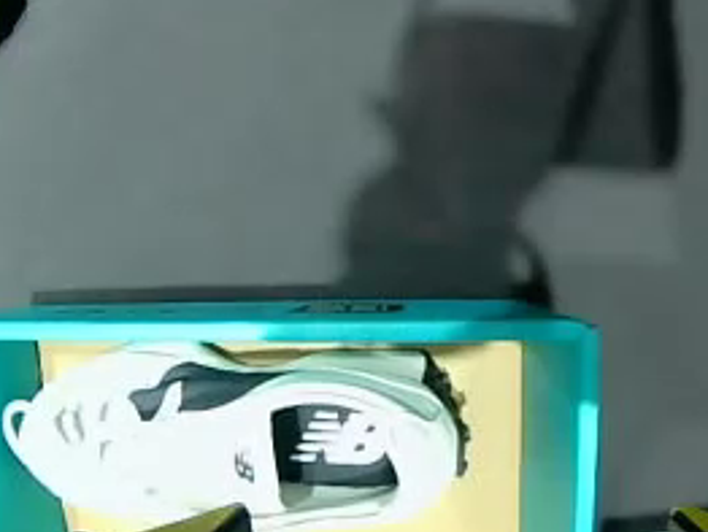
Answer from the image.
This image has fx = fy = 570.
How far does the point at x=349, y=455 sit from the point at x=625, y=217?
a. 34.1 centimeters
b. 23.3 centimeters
b. 23.3 centimeters

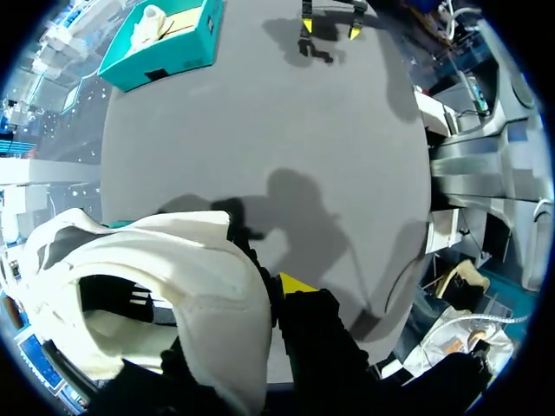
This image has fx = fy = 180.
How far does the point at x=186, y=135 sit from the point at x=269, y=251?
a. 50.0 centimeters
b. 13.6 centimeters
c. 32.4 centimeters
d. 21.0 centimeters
c. 32.4 centimeters

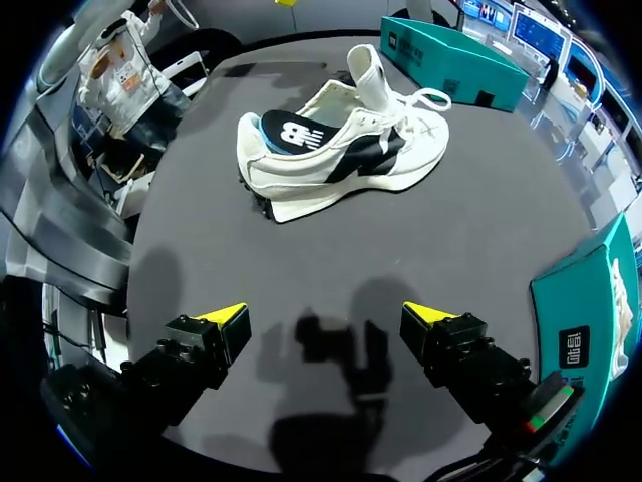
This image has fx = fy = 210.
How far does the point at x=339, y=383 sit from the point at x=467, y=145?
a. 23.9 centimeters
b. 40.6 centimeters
b. 40.6 centimeters

